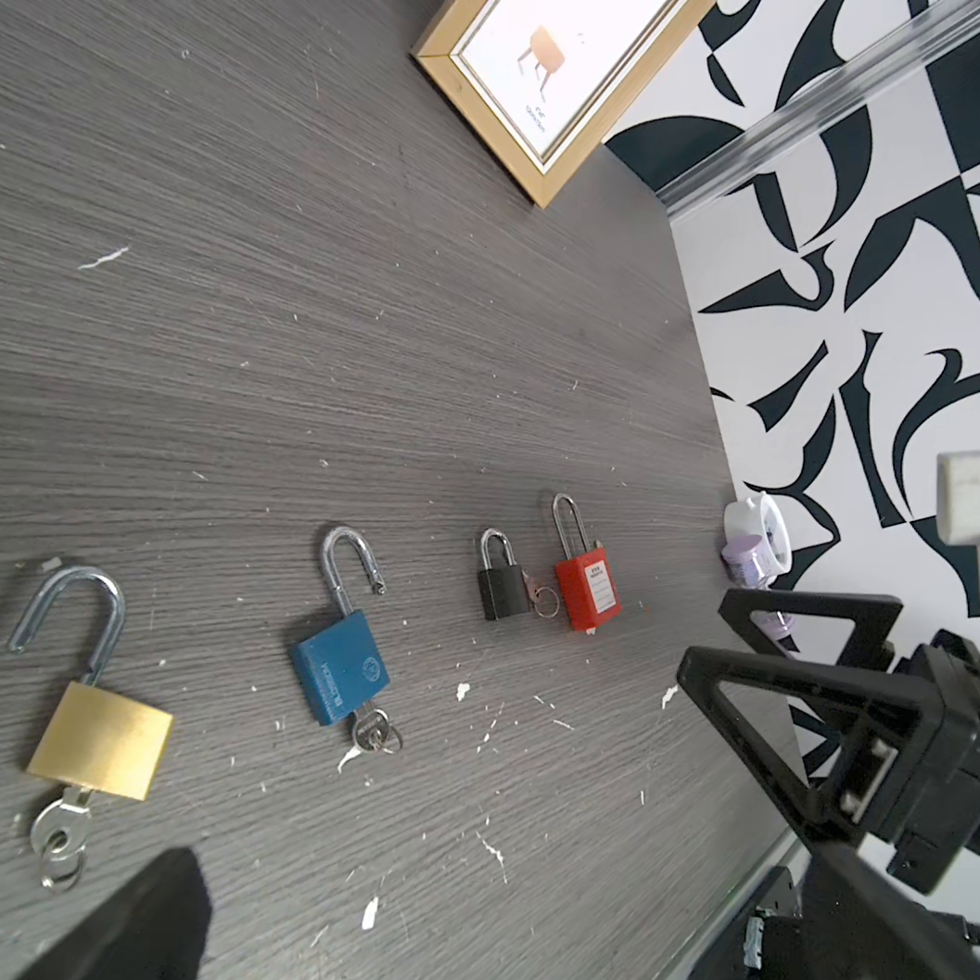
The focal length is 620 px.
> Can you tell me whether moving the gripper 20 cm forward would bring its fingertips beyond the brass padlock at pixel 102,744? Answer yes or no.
yes
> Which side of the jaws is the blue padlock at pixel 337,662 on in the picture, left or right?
left
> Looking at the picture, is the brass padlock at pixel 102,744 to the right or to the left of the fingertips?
left
